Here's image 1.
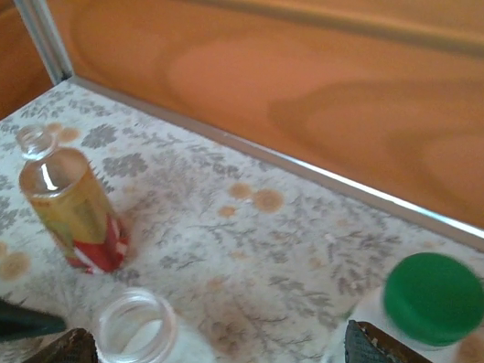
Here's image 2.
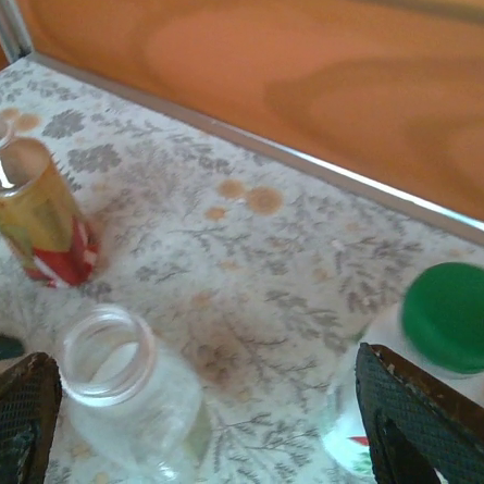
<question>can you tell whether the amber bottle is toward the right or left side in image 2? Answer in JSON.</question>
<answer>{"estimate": "left"}</answer>
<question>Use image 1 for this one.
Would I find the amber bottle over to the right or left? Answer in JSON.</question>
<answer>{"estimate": "left"}</answer>
